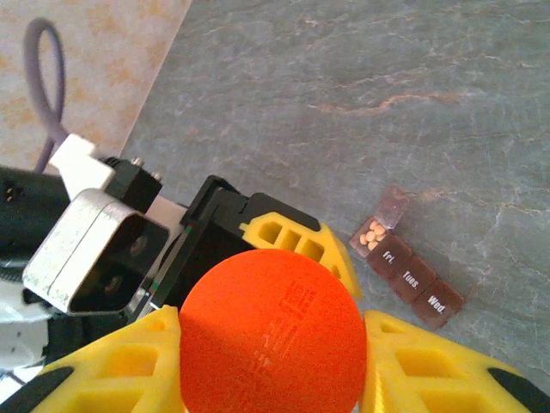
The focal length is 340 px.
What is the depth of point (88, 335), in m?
0.492
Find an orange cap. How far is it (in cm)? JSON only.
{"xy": [273, 339], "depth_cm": 7.6}
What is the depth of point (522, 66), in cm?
30.0
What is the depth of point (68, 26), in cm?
57.4
